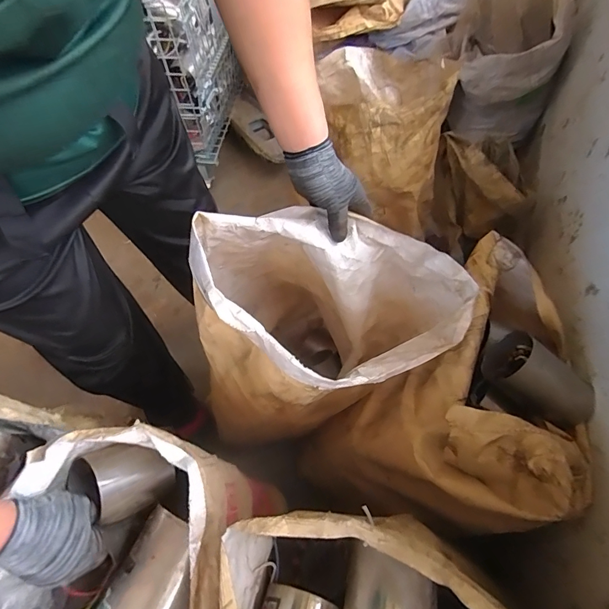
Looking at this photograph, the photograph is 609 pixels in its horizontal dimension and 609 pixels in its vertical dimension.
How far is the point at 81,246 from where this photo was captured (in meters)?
0.589

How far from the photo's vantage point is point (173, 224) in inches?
28.98

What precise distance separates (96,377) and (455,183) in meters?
0.960

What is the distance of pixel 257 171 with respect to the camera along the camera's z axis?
65.19 inches

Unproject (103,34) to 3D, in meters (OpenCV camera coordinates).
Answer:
(-0.154, -0.207, 0.304)

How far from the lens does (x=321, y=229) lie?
0.572 meters

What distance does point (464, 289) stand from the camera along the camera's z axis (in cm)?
61.7

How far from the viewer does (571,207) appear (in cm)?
90.2

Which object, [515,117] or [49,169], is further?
[515,117]

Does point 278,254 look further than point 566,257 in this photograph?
No

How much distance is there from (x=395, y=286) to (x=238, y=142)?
128.2cm

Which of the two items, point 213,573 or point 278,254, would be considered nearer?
point 213,573

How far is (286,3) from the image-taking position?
41.8 cm

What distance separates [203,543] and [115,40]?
19.24 inches

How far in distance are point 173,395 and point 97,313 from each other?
273 mm

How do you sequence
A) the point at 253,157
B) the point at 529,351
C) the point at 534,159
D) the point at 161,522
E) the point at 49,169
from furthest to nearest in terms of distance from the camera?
the point at 253,157 → the point at 534,159 → the point at 529,351 → the point at 161,522 → the point at 49,169

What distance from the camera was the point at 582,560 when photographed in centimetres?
49.8

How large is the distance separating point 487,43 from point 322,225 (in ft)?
3.942

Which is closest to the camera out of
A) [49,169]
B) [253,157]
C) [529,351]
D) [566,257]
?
[49,169]

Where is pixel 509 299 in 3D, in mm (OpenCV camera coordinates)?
(381, -9, 738)

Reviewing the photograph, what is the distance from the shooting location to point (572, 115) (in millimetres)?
1147

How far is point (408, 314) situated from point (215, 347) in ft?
1.135

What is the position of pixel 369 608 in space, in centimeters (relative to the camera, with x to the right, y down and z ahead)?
(6.3, 29.4, 38.4)
